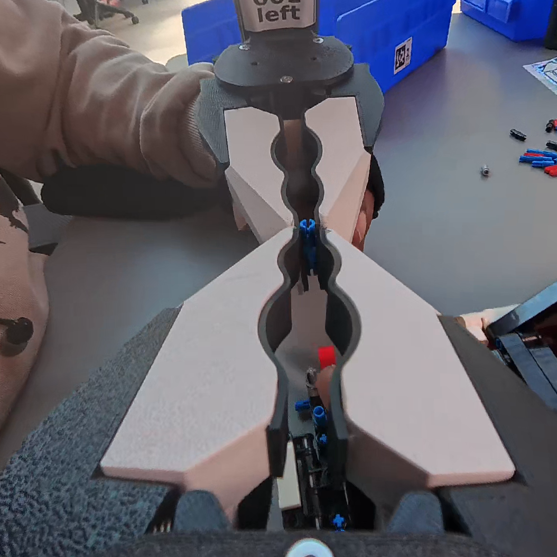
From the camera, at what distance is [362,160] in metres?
0.176

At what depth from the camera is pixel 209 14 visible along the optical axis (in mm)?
490

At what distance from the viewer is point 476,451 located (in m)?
0.065

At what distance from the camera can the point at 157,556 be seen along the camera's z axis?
53mm

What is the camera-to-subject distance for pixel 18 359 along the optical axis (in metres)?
0.258

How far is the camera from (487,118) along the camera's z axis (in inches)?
15.66

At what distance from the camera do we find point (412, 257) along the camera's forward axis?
0.278 m

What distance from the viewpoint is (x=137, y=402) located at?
77mm

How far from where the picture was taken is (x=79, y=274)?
12.97 inches
